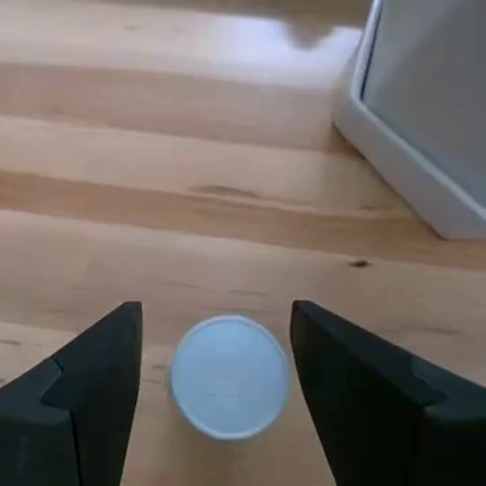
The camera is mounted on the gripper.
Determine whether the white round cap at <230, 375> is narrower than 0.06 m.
Yes

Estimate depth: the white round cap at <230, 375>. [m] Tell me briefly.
Close to 0.095 m.

